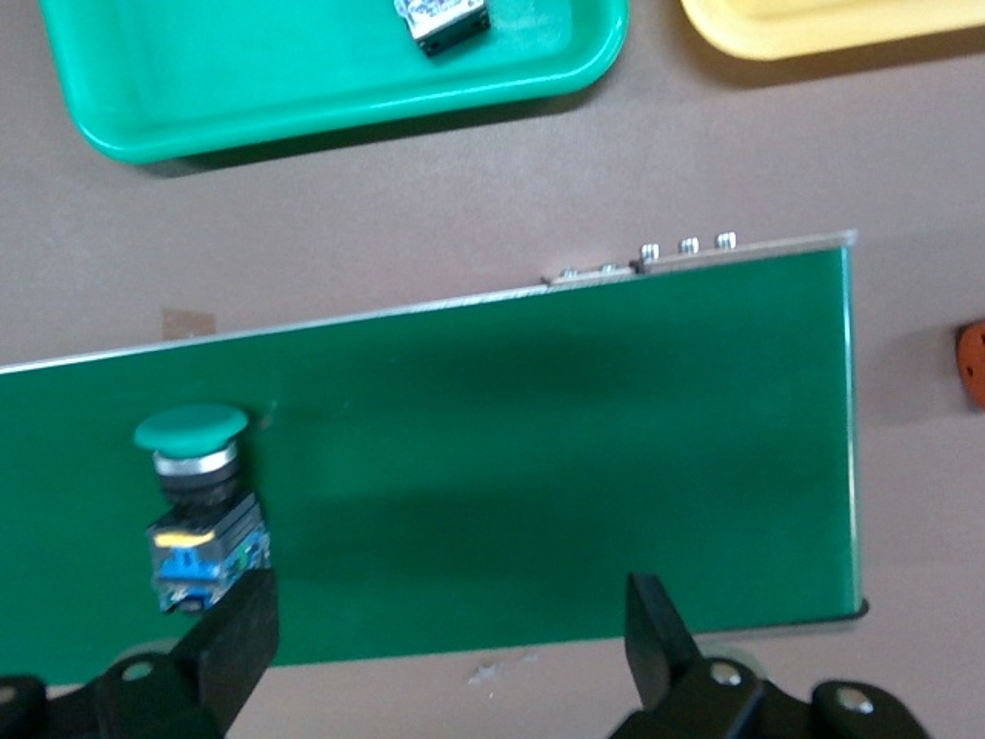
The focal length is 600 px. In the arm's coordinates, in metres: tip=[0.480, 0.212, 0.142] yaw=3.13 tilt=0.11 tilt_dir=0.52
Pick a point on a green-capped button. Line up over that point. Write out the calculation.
Green-capped button: at (186, 431)
Going straight down, the gripper lands at: (485, 486)
Offset right in the image ≈ -0.116 m
Offset up in the image ≈ 0.026 m
Image right, in the arm's axes = (cos(yaw), sin(yaw)) = (cos(3.13), sin(3.13)) = (-1.000, 0.012)
Image up, in the arm's axes = (-sin(yaw), cos(yaw)) = (-0.012, -1.000)
Move = offset right * image right + offset up * image up = -0.116 * (-1.000, 0.012) + 0.026 * (-0.012, -1.000) = (0.116, -0.027) m
Target = tip + move = (0.480, 0.212) + (0.116, -0.027) = (0.596, 0.185) m
Length of the move = sqrt(0.116^2 + (-0.027)^2) = 0.119 m
Already lined up (within 0.02 m)? 0.119 >= 0.02, so no
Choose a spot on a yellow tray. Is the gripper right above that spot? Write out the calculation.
Yellow tray: at (750, 30)
Going straight down, the gripper lands at: (485, 486)
Offset right in the image ≈ 0.107 m
Offset up in the image ≈ 0.180 m
Image right, in the arm's axes = (cos(yaw), sin(yaw)) = (cos(3.13), sin(3.13)) = (-1.000, 0.012)
Image up, in the arm's axes = (-sin(yaw), cos(yaw)) = (-0.012, -1.000)
Move = offset right * image right + offset up * image up = 0.107 * (-1.000, 0.012) + 0.180 * (-0.012, -1.000) = (-0.109, -0.179) m
Target = tip + move = (0.480, 0.212) + (-0.109, -0.179) = (0.371, 0.033) m
Length of the move = sqrt((-0.109)^2 + (-0.179)^2) = 0.210 m
Lined up (within 0.02 m)? 0.210 >= 0.02, so no
